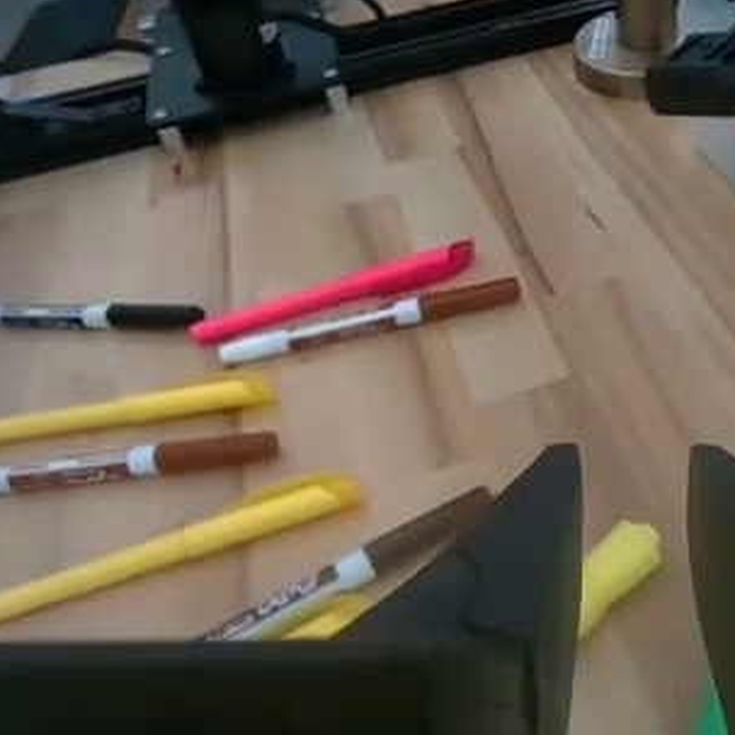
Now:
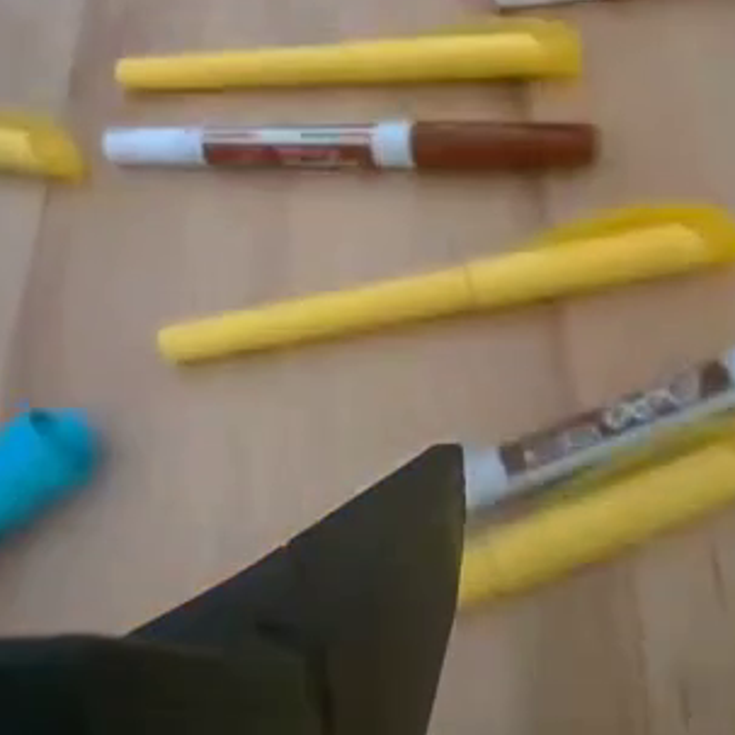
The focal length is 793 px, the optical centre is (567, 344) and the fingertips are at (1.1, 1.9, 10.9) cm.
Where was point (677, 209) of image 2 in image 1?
[318, 477]
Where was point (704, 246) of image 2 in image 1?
[333, 497]
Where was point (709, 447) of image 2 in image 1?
[320, 616]
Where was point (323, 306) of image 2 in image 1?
[82, 573]
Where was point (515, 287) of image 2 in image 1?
[214, 540]
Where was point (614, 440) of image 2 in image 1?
[263, 621]
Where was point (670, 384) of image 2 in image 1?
[300, 582]
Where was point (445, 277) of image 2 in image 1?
[166, 541]
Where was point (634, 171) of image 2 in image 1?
[300, 456]
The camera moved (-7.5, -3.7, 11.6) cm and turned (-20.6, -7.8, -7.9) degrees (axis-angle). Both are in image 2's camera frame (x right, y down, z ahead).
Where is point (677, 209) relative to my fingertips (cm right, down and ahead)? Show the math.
Same point in image 1: (318, 477)
Lens distortion: small
Corrected for the turn = (318, 477) rotated by (20.6, 7.8, 7.9) degrees = (435, 162)
Disparity in x = 435 − 677 = -242 px
Pixels from centre = 435 − 567 = -132 px
Depth = (focal length × move right − pixels from centre × move ahead) ÷ disparity = (793 × (-7.5) − (-132) × 11.6) ÷ (-242) = (-5947.5 − (-1531.2)) ÷ (-242) = -4416.3 ÷ (-242) = 18.2 cm
Right of the camera = (x − centre x) × depth ÷ focal length = (677 − 567) × 18.2 ÷ 793 = 2.5 cm
Down from the camera = (y − centre y) × depth ÷ focal length = (209 − 344) × 18.2 ÷ 793 = -3.1 cm
Offset = (right, down, depth) − fingertips = (2.5, -3.1, 18.2) − (1.1, 1.9, 10.9) = (1.4, -5.0, 7.3) cm
Between the fingers? no
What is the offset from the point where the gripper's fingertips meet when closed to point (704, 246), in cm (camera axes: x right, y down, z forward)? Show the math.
Same point in image 1: (333, 497)
Lens distortion: small
Corrected for the turn = (333, 497) rotated by (20.6, 7.8, 7.9) degrees = (448, 183)
Disparity in x = 448 − 704 = -256 px
Pixels from centre = 448 − 567 = -119 px
Depth = (focal length × move right − pixels from centre × move ahead) ÷ disparity = (793 × (-7.5) − (-119) × 11.6) ÷ (-256) = (-5947.5 − (-1380.4)) ÷ (-256) = -4567.1 ÷ (-256) = 17.8 cm
Right of the camera = (x − centre x) × depth ÷ focal length = (704 − 567) × 17.8 ÷ 793 = 3.1 cm
Down from the camera = (y − centre y) × depth ÷ focal length = (246 − 344) × 17.8 ÷ 793 = -2.2 cm
Offset = (right, down, depth) − fingertips = (3.1, -2.2, 17.8) − (1.1, 1.9, 10.9) = (2.0, -4.1, 6.9) cm
Between the fingers? no
